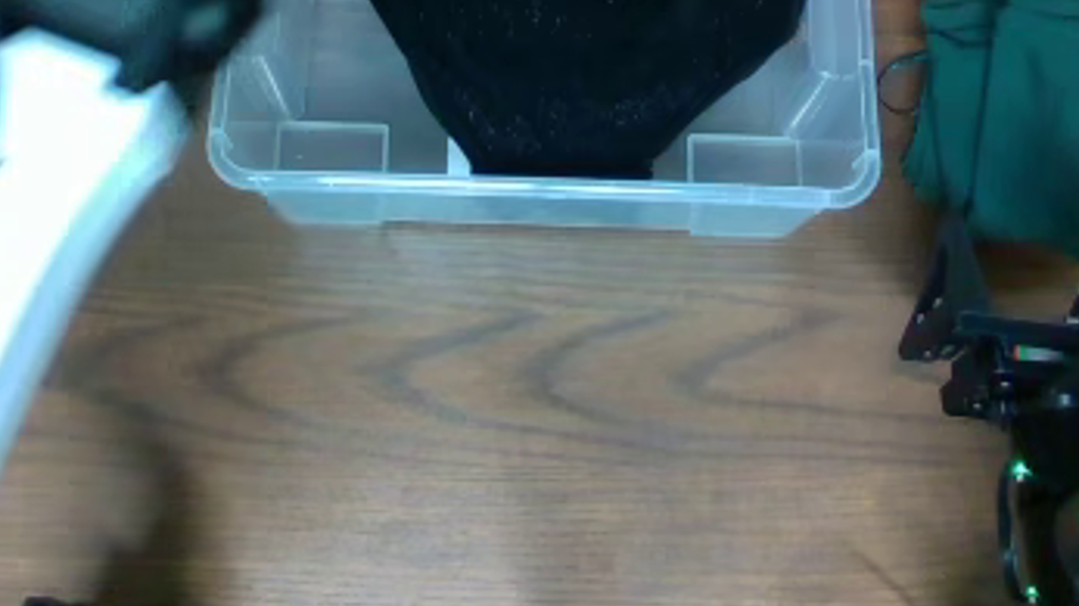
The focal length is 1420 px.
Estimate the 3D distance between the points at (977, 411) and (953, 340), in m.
0.051
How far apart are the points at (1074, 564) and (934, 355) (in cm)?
13.0
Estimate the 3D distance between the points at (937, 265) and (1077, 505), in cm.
16.8
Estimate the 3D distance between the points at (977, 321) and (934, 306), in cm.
5.8
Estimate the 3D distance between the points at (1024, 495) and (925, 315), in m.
0.106
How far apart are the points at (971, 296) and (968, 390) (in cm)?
4.8
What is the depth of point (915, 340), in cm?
73.2
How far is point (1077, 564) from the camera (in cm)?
62.3
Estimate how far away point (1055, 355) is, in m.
0.688
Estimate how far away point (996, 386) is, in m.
0.704
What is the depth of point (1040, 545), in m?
0.665
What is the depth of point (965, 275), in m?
0.714
